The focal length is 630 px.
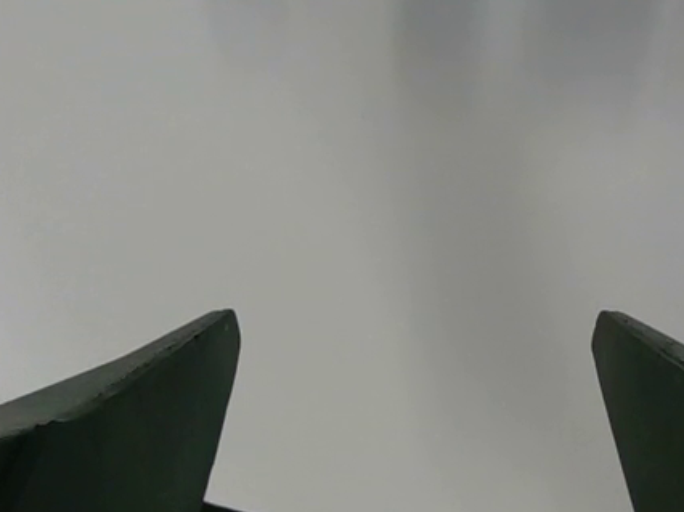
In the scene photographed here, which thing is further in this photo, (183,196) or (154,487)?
(183,196)

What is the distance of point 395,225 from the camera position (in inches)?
10.73

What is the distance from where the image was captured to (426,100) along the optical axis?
0.232 meters

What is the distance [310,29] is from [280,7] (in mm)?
14

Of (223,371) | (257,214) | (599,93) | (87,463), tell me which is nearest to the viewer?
(87,463)

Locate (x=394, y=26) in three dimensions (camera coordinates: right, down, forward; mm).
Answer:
(19, -85, 219)

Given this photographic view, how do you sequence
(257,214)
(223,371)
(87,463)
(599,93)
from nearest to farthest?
(87,463), (223,371), (599,93), (257,214)

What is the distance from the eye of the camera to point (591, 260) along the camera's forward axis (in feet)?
0.805

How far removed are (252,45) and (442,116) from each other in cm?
8.0

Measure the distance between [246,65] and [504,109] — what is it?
0.106 meters

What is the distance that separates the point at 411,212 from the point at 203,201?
0.334 feet

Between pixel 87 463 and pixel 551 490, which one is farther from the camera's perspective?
pixel 551 490

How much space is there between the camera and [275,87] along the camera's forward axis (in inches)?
9.90

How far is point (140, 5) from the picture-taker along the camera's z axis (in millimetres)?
250

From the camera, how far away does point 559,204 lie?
9.39 inches

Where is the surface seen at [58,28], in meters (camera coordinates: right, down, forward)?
(-0.122, -0.099, 0.270)

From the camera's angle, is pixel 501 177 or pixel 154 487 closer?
pixel 154 487

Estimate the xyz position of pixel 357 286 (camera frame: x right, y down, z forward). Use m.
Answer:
(0.007, 0.013, 0.298)

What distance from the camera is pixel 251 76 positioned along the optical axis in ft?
0.827

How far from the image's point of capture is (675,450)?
0.334ft

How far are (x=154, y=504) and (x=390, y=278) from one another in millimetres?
187

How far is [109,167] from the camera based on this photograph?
308 millimetres

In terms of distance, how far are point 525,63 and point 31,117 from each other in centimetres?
23.7
